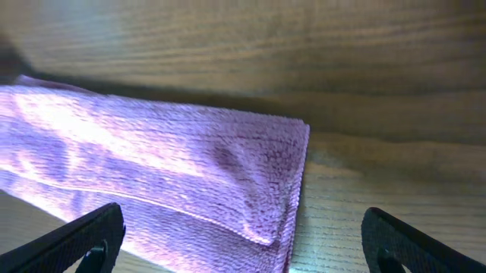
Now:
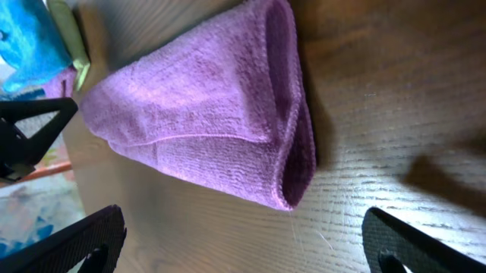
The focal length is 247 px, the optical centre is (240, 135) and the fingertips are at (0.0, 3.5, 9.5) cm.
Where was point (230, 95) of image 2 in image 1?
[234, 187]
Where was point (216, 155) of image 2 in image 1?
[196, 238]
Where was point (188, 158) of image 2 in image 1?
[149, 229]
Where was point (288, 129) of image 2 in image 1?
[286, 234]
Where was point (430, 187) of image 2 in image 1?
out of view
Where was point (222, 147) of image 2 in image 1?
[205, 230]
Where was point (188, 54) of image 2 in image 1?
[206, 136]
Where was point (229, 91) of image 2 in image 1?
[237, 184]
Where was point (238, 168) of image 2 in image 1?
[229, 261]
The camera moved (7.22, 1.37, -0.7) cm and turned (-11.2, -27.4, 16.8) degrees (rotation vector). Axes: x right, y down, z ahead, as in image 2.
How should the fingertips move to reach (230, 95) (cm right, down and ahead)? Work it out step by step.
Match in image 1: (234, 187)
Lens distortion: small
Corrected for the turn = (234, 187) rotated by (11.2, 27.4, -16.8) degrees = (368, 122)
Shift in x = 368 - 230 = 138 px
Pixels from centre = 368 - 240 = 128 px
Depth = (focal length × move right - pixels from centre × move ahead) / shift = (247 × 7.22 - 128 × (-0.7)) / 138 = (1783.34 - (-89.6)) / 138 = 1872.94 / 138 = 13.6 cm
Right of the camera = (x - centre x) × depth / focal length = (230 - 240) × 13.6 / 247 = -0.6 cm
Down from the camera = (y - centre y) × depth / focal length = (95 - 135) × 13.6 / 247 = -2.2 cm
From the fingertips = (right, down, depth) - fingertips = (-0.6, -2.2, 13.6) - (0.0, 3.5, 9.5) = (-0.6, -5.7, 4.1) cm
If I closed now, would that point be between the fingertips? no
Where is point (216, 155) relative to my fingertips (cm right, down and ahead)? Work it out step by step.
Match in image 1: (196, 238)
Lens distortion: small
Corrected for the turn = (196, 238) rotated by (11.2, 27.4, -16.8) degrees = (340, 179)
Shift in x = 340 - 216 = 124 px
Pixels from centre = 340 - 240 = 100 px
Depth = (focal length × move right - pixels from centre × move ahead) / shift = (247 × 7.22 - 100 × (-0.7)) / 124 = (1783.34 - (-70)) / 124 = 1853.34 / 124 = 14.9 cm
Right of the camera = (x - centre x) × depth / focal length = (216 - 240) × 14.9 / 247 = -1.4 cm
Down from the camera = (y - centre y) × depth / focal length = (155 - 135) × 14.9 / 247 = 1.2 cm
From the fingertips = (right, down, depth) - fingertips = (-1.4, 1.2, 14.9) - (0.0, 3.5, 9.5) = (-1.4, -2.3, 5.4) cm
If I closed now, would that point be between the fingertips? no
